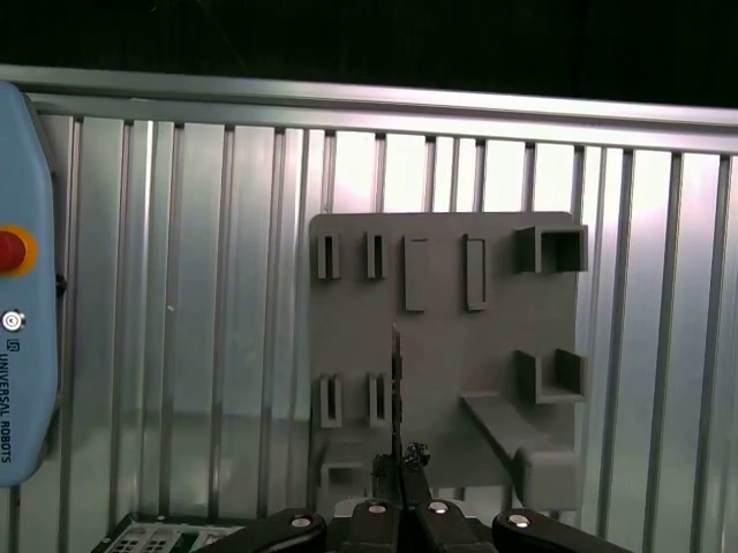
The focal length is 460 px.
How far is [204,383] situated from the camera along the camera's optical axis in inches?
14.14

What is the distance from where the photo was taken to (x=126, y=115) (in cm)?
35.1

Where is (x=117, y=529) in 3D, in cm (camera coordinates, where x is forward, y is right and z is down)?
(33.6, -18.8, 18.5)

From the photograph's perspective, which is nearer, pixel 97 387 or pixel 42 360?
pixel 42 360

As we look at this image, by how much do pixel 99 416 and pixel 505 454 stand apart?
309mm

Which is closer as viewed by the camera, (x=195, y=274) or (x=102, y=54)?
(x=195, y=274)

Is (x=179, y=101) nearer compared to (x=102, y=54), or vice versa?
(x=179, y=101)

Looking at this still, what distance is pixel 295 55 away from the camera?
3.643ft

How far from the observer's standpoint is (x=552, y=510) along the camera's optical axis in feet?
0.73

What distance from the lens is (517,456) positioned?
231 millimetres

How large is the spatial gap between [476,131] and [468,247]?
9.3cm

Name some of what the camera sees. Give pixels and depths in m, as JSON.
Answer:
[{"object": "grey holder block", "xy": [444, 333], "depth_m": 0.357}]

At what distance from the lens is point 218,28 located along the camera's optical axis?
1.11 meters

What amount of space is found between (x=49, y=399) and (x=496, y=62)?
1.14m

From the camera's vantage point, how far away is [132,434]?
1.181ft

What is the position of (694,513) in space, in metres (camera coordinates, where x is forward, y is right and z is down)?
(0.371, 0.267, 0.190)

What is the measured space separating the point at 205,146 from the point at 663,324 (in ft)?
1.28

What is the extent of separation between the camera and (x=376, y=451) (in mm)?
357
